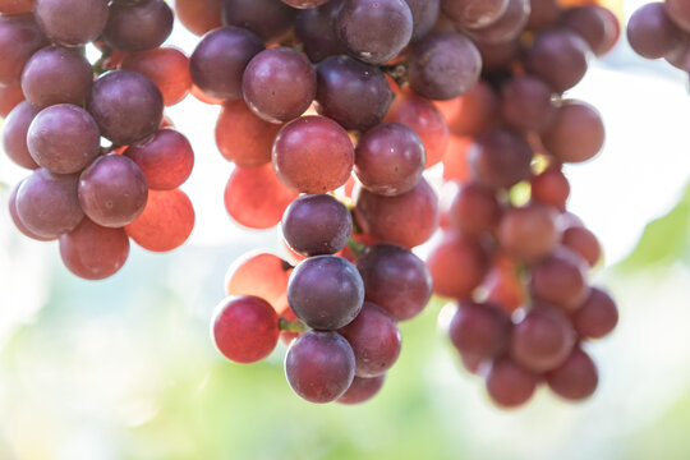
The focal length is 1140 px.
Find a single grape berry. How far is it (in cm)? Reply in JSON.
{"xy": [326, 291], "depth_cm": 26.3}
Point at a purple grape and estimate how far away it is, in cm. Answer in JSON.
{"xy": [352, 92], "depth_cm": 28.0}
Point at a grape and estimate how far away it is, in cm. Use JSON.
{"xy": [399, 215], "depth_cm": 30.1}
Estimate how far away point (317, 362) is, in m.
0.264
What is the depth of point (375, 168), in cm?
28.5
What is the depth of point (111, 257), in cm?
28.9
